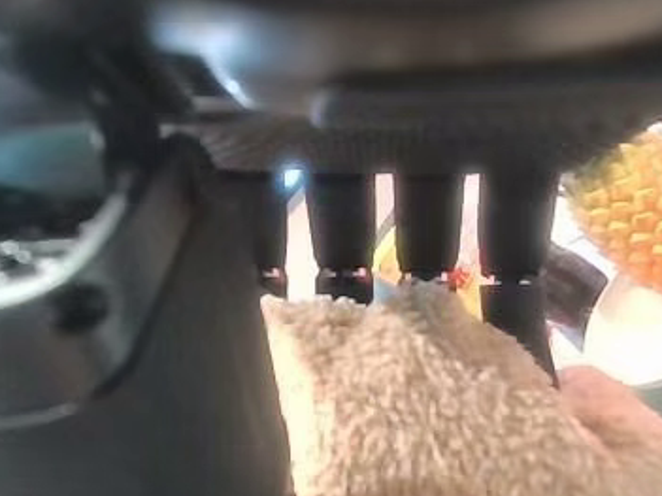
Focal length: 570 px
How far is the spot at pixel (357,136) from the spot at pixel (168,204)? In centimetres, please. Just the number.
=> 2.6
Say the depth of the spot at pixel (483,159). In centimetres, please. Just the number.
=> 7.8
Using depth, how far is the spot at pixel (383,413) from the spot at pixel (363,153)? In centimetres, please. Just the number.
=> 3.5
